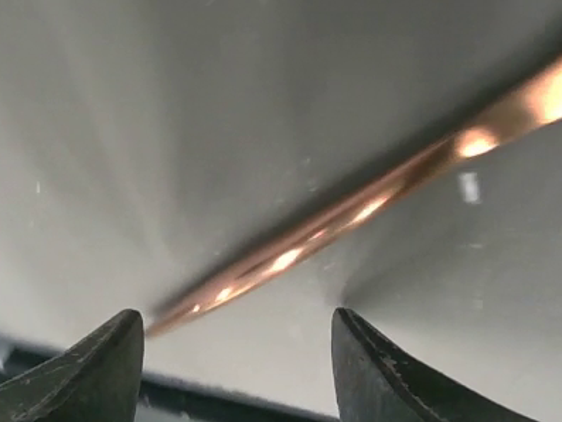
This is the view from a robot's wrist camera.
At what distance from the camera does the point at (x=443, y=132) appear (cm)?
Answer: about 10 centimetres
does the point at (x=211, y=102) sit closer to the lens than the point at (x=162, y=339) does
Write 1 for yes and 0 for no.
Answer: 1
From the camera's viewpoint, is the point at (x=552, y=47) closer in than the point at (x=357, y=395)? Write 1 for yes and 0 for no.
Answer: 1
